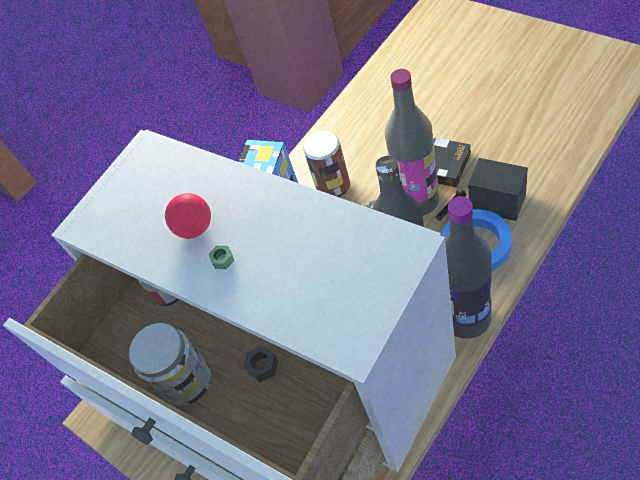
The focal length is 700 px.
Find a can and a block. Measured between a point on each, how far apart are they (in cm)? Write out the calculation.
Can: pixel (327, 163), depth ≈ 120.8 cm
Block: pixel (498, 188), depth ≈ 114.4 cm
Gap across the image ≈ 28.5 cm
Depth gap = 120.8 - 114.4 = 6.4 cm
Total distance = sqrt(gap across the image^2 + depth gap^2) = sqrt(28.5^2 + 6.4^2) = 29.2 cm
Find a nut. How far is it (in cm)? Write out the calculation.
Position in the image: (257, 356)
Edge pixels: (253, 349), (268, 378)
Size in pixels = sqrt((268 - 253)^2 + (378 - 349)^2) = 33 px
True size ≈ 4.4 cm
Distance = focal length * true size / size in pixels = 700 * 4.4 / 33 = 93.3 cm
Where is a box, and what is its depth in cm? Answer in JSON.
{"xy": [450, 160], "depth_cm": 125.7}
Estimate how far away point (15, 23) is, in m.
3.061
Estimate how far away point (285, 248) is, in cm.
84.1
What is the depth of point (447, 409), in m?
1.035
